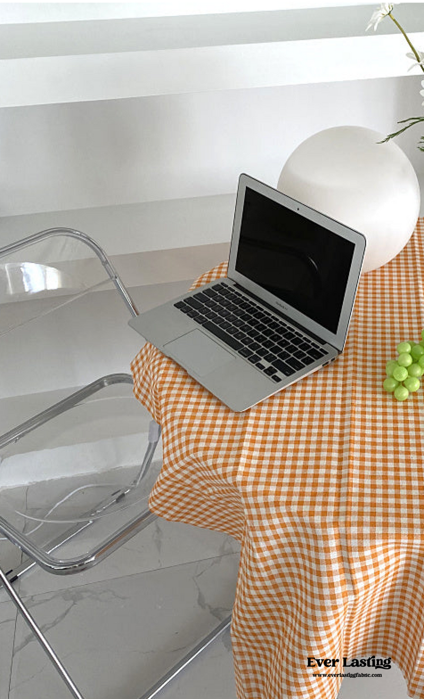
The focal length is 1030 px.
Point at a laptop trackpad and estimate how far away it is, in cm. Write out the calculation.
Pixel: (198, 352)
Endpoints: (164, 344), (232, 360)
Size in pixels = √((232 − 164)² + (360 − 344)²) = 70 px
Physical size ≈ 10.7 cm
Distance = focal length × physical size / size in pixels = 1030 × 10.7 / 70 = 157.4 cm
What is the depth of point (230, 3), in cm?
204.2
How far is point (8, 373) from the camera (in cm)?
239.1
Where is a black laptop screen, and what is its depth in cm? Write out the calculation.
Pixel: (294, 259)
Endpoints: (244, 204), (340, 312)
Size in pixels = √((340 − 244)² + (312 − 204)²) = 144 px
Physical size ≈ 22.8 cm
Distance = focal length × physical size / size in pixels = 1030 × 22.8 / 144 = 163.1 cm
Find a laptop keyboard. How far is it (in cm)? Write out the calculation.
Pixel: (250, 331)
Endpoints: (189, 296), (308, 364)
Size in pixels = √((308 − 189)² + (364 − 296)²) = 137 px
Physical size ≈ 21.6 cm
Distance = focal length × physical size / size in pixels = 1030 × 21.6 / 137 = 162.4 cm
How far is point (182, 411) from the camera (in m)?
1.509
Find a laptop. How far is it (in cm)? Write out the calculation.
Pixel: (265, 302)
Endpoints: (198, 382), (333, 220)
Size in pixels = √((333 − 198)² + (382 − 220)²) = 211 px
Physical size ≈ 32.9 cm
Distance = focal length × physical size / size in pixels = 1030 × 32.9 / 211 = 160.6 cm
